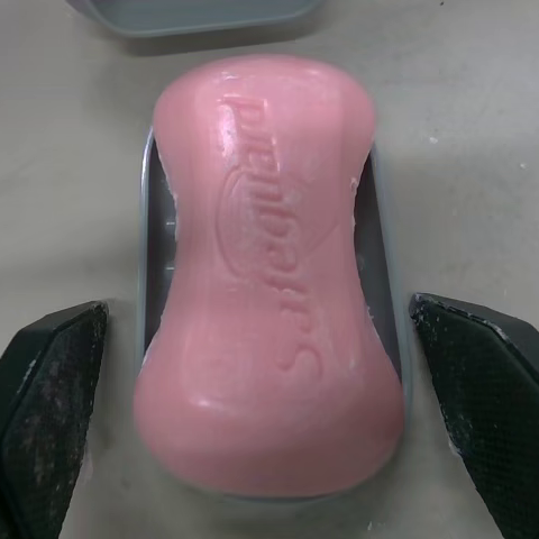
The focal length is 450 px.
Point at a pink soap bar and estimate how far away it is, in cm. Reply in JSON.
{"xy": [271, 327], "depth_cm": 7.5}
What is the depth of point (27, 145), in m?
0.128
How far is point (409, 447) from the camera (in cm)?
9.3
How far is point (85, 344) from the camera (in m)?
0.085
